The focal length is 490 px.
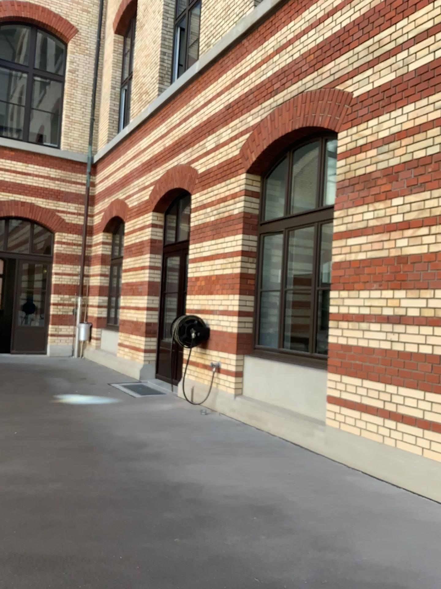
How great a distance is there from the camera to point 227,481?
12.9 feet

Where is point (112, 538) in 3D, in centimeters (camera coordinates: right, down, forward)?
(-65, 145, 293)

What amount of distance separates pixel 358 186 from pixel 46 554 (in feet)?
12.4

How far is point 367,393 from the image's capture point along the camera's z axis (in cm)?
432

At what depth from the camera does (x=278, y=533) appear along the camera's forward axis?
3.04m

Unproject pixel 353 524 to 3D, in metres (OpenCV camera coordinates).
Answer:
(0.85, 1.49, 3.18)

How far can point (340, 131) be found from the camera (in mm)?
4871

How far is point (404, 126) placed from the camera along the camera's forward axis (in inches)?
163

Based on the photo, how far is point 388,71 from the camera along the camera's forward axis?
4.37 m

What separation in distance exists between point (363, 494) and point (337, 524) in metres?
0.60

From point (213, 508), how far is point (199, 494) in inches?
10.0

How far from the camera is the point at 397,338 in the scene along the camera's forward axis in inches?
161

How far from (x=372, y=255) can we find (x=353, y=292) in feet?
1.28

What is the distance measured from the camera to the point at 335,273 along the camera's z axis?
4.80 meters

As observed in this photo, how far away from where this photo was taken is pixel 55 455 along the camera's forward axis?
4.36 meters

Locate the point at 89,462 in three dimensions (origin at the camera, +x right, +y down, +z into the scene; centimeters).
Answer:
(-113, 145, 423)
